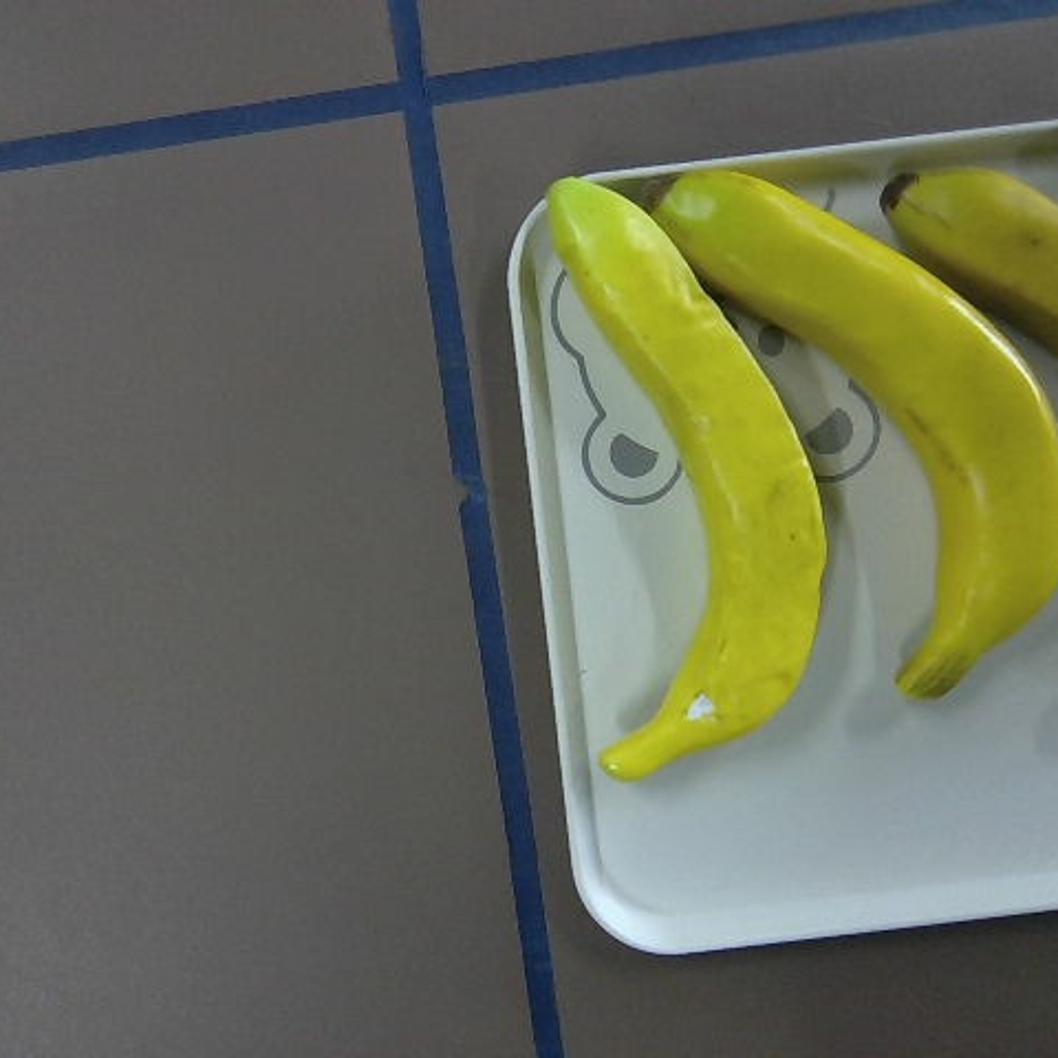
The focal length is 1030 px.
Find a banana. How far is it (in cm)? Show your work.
Location: (940, 369)
Opposite edges: (789, 192), (1017, 629)
Size in pixels = √((1017 - 789)² + (629 - 192)²) = 493 px
True size ≈ 16.0 cm
Depth = focal length × true size / size in pixels = 1030 × 16.0 / 493 = 33.4 cm
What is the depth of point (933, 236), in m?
0.327
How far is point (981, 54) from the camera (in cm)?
34.8
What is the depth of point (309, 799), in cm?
36.5
